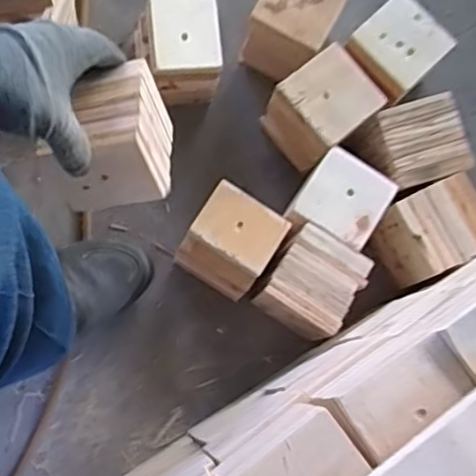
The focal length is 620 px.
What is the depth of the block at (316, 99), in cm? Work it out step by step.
Opposite edges: (274, 144), (362, 68)
Actual size ~ 13.9 cm
Apparent size = sqrt((362 - 274)**2 + (144 - 68)**2) = 116 px
Distance from the camera = focal length * actual size / apparent size = 620 * 13.9 / 116 = 74.3 cm
